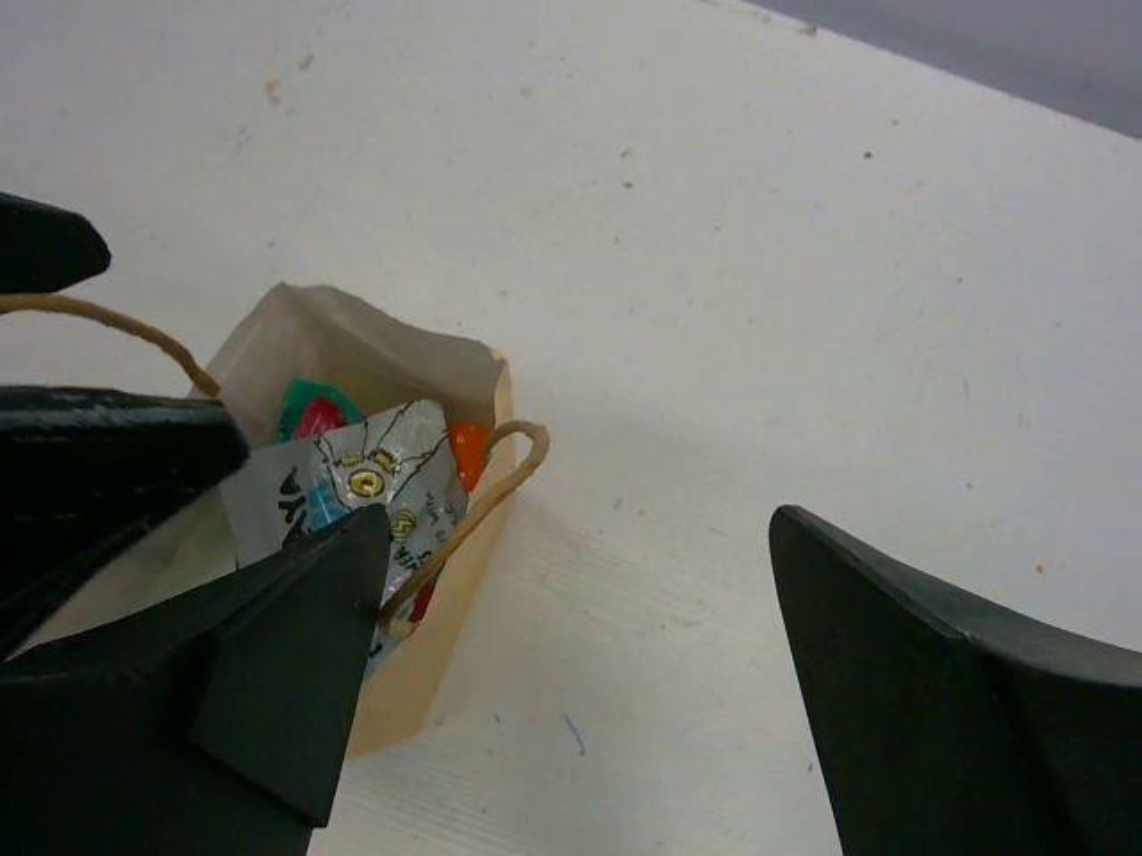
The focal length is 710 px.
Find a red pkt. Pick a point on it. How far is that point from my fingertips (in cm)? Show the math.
Where the fingertips would meet: at (578, 523), depth ≈ 14.9 cm
Red pkt: at (466, 436), depth ≈ 27.9 cm
Ahead = object depth - fingertip depth = 27.9 - 14.9 = 13.0 cm
Right of the fingertips ≈ -4.6 cm
Down from the fingertips ≈ -1.9 cm
Distance = √(ahead² + right² + down²) = √(13.0² + (-4.6)² + (-1.9)²) = 13.9 cm
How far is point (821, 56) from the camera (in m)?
0.554
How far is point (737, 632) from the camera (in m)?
0.416
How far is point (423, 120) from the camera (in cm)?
50.8
